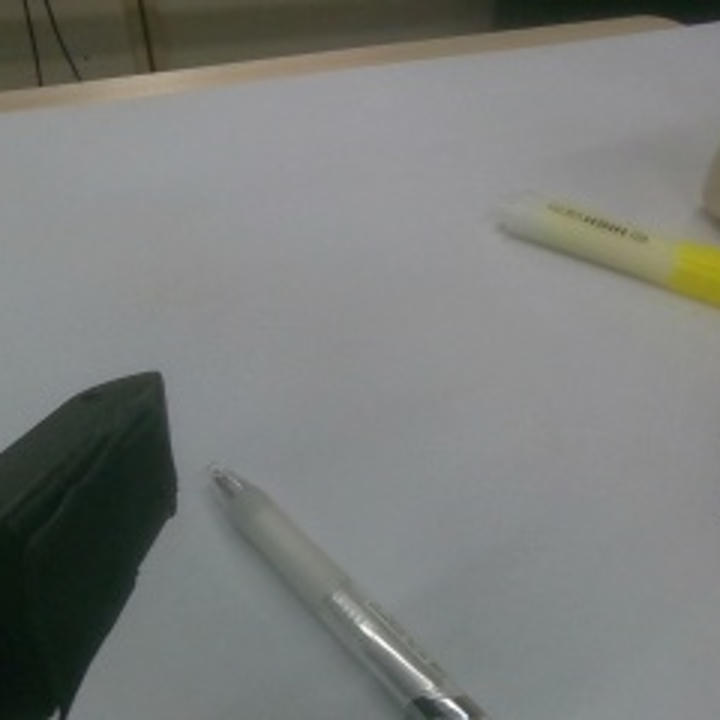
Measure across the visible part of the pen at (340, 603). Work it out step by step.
True span ≈ 1.2 cm
Endpoints: (322, 622), (356, 588)
Span in the image = √((356 − 322)² + (622 − 588)²) = 48 px
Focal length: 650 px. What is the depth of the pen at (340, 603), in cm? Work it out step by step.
Distance = focal length × true span / span in the image = 650 × 1.2 / 48 = 16.2 cm
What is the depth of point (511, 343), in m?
0.25
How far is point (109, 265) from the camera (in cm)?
26.7
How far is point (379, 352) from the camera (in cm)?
23.8
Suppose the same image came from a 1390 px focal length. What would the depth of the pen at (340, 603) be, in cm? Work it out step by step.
Distance = focal length × true span / span in the image = 1390 × 1.2 / 48 = 34.8 cm
